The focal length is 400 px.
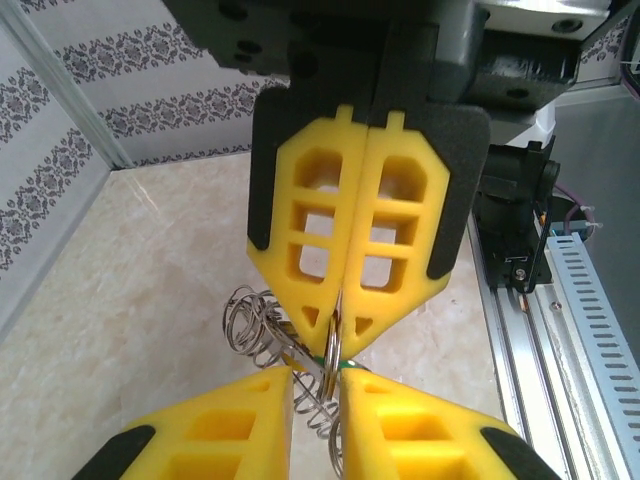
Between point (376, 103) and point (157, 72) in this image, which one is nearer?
point (376, 103)

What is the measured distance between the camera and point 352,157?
90 mm

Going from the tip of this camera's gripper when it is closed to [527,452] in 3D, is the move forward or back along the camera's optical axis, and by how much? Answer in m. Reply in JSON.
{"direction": "back", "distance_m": 0.035}

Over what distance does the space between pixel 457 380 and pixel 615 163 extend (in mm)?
398

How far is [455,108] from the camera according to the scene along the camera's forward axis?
0.084m

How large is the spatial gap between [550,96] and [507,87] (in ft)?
0.042

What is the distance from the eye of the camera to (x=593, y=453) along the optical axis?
34.6cm

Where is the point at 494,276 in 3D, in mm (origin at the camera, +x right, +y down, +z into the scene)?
(218, 40, 471)

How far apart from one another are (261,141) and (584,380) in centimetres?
43.5

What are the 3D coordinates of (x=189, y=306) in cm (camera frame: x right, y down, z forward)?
(-17.8, 9.1, 56.5)

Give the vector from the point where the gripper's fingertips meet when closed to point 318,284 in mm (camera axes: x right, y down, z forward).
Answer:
(1, -24, 7)

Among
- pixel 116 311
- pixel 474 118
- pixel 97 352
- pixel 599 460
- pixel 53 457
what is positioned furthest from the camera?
pixel 116 311

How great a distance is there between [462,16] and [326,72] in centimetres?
3.0

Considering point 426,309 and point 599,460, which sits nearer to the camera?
point 599,460

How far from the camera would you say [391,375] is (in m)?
0.433

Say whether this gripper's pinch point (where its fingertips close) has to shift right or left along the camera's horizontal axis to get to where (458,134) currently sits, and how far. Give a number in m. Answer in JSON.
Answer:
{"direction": "right", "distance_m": 0.031}

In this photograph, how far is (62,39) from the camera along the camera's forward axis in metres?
0.721

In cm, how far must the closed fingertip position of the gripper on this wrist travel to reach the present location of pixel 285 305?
2.2

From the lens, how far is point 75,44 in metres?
0.727

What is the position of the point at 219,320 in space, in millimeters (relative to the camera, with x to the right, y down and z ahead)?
(-128, 105, 536)

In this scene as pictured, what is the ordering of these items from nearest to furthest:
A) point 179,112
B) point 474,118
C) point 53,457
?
point 474,118 → point 53,457 → point 179,112

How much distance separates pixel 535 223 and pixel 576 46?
1.504ft

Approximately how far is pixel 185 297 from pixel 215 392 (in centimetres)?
53.0

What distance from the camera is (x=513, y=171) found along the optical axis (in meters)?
0.409

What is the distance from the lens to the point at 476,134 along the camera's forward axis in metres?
0.085

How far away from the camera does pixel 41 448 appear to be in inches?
18.67

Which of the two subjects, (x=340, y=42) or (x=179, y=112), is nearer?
(x=340, y=42)
